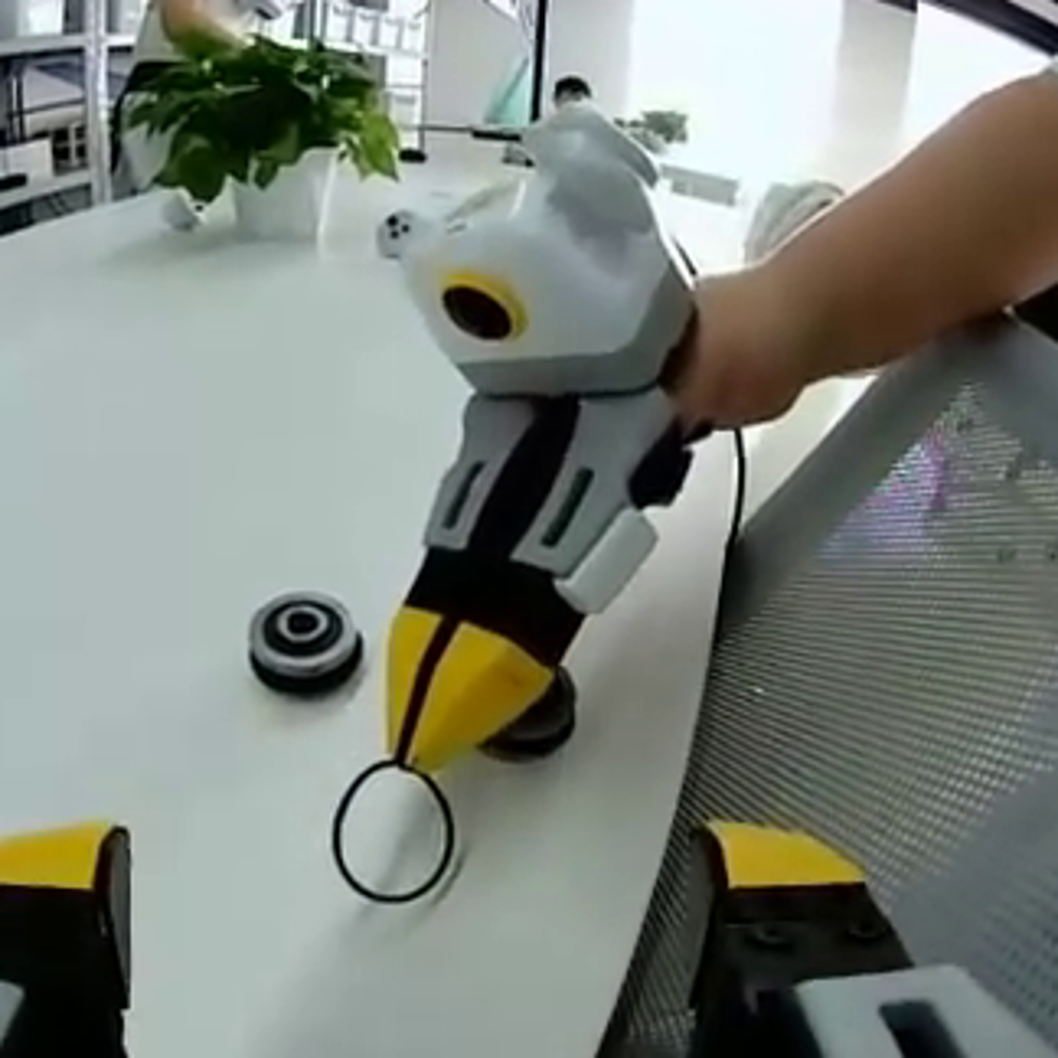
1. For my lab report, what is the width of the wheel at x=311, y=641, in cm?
about 4.2 cm
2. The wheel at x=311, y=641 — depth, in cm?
about 25.2 cm
